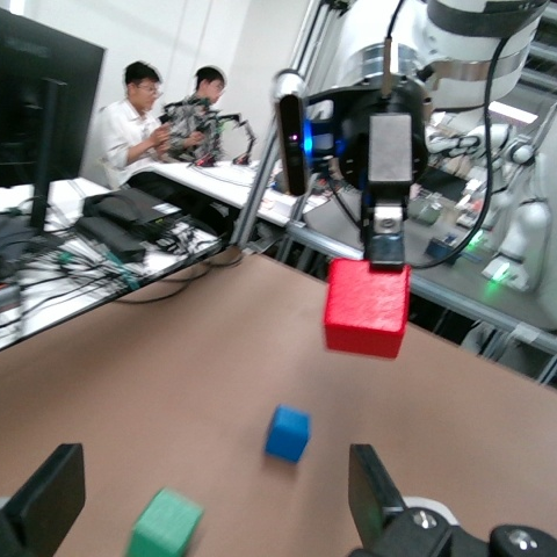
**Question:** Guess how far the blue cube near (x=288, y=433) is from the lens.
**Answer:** 0.598 m, roughly.

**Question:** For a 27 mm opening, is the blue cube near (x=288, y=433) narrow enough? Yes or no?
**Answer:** no

